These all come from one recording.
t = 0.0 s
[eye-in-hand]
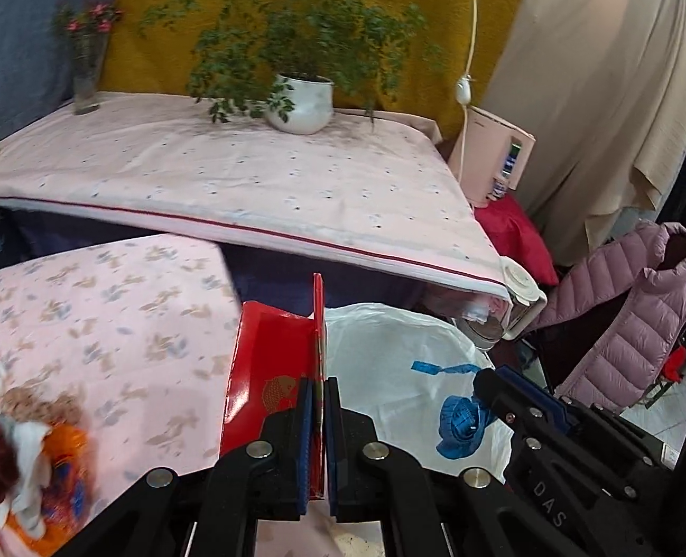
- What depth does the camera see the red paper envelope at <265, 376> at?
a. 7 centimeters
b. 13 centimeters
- b
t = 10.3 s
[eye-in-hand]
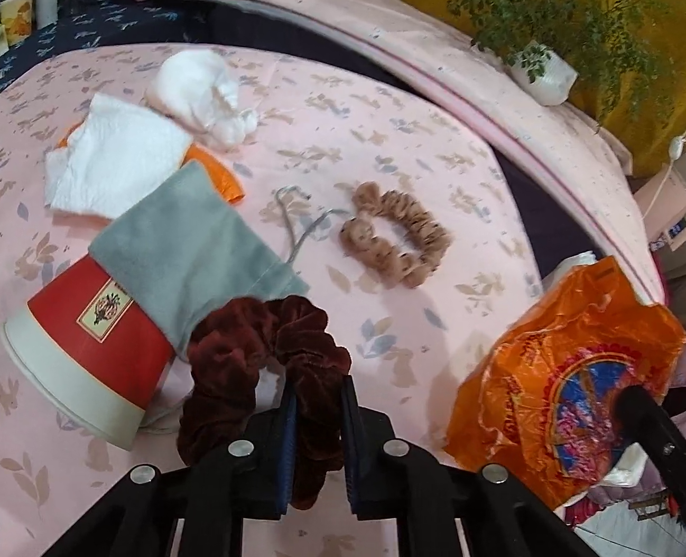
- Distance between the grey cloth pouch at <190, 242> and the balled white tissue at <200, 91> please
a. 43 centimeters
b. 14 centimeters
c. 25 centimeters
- b
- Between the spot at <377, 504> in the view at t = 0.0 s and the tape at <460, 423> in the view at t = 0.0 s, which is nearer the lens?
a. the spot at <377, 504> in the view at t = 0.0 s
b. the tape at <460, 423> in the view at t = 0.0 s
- a
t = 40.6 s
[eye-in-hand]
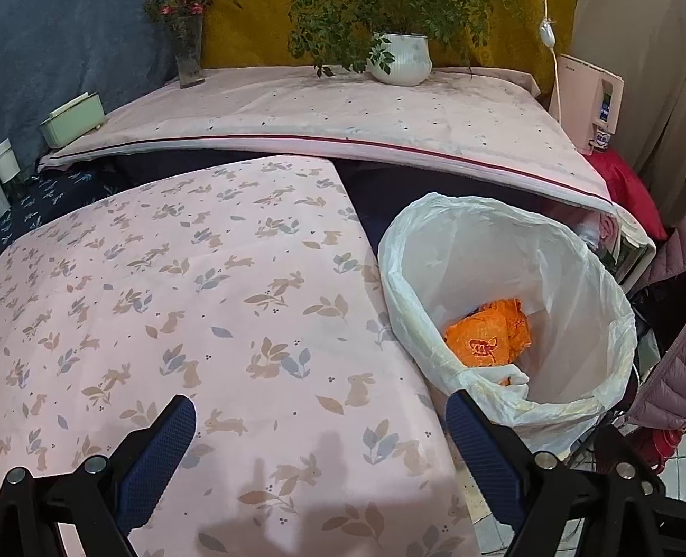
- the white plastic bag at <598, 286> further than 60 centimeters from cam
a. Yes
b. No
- b
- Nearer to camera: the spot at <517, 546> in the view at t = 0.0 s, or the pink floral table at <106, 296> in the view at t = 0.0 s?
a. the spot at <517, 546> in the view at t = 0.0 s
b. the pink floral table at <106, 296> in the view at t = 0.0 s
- a
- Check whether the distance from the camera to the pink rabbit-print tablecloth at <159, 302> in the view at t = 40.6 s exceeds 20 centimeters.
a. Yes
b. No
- a
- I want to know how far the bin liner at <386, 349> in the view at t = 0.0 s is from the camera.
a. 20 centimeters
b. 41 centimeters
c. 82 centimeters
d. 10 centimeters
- b
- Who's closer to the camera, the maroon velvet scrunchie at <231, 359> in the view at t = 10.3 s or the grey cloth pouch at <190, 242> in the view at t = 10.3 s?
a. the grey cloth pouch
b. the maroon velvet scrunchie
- b
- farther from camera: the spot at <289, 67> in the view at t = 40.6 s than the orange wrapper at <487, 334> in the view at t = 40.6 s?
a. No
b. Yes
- b
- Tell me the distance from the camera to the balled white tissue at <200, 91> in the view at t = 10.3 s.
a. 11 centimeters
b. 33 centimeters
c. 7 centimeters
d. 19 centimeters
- d
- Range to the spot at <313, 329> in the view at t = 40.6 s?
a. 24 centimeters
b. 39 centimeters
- a
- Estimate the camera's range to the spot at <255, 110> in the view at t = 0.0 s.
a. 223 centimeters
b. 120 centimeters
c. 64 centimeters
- c
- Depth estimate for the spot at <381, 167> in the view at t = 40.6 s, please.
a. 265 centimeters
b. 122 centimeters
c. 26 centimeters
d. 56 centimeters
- d
